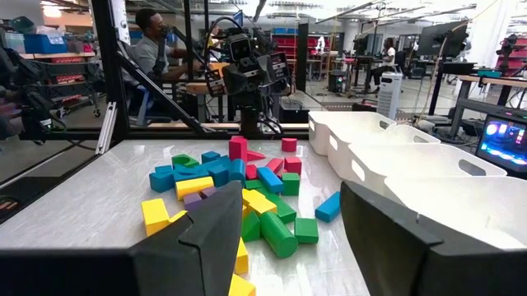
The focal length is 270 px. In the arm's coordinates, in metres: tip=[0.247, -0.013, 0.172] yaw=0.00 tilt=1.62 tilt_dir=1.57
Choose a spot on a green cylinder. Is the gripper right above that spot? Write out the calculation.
Green cylinder: pixel (282, 242)
Where the gripper would land: below the image
Error right in the image ~ 0.020 m
Error up in the image ~ 0.170 m
Image right, in the arm's axes = (cos(yaw), sin(yaw)) = (cos(0.00), sin(0.00)) = (1.000, 0.000)
Image up, in the arm's axes = (-sin(yaw), cos(yaw)) = (0.000, 1.000)
Move = error right * image right + error up * image up = 0.020 * (1.000, 0.000) + 0.170 * (0.000, 1.000) = (0.020, 0.170) m
New position = tip + move = (0.247, -0.013) + (0.020, 0.170) = (0.267, 0.157) m
Distance to move = sqrt(0.020**2 + 0.170**2) = 0.171 m
Lined up (within 0.02 m)? 0.171 >= 0.02, so no
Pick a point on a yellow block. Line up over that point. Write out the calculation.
Yellow block: pixel (189, 186)
Where the gripper would land: below the image
Error right in the image ~ -0.125 m
Error up in the image ~ 0.301 m
Image right, in the arm's axes = (cos(yaw), sin(yaw)) = (cos(0.00), sin(0.00)) = (1.000, 0.000)
Image up, in the arm's axes = (-sin(yaw), cos(yaw)) = (0.000, 1.000)
Move = error right * image right + error up * image up = -0.125 * (1.000, 0.000) + 0.301 * (0.000, 1.000) = (-0.125, 0.301) m
New position = tip + move = (0.247, -0.013) + (-0.125, 0.301) = (0.122, 0.288) m
Distance to move = sqrt((-0.125)**2 + 0.301**2) = 0.326 m
Lined up already (within 0.02 m)? 0.326 >= 0.02, so no
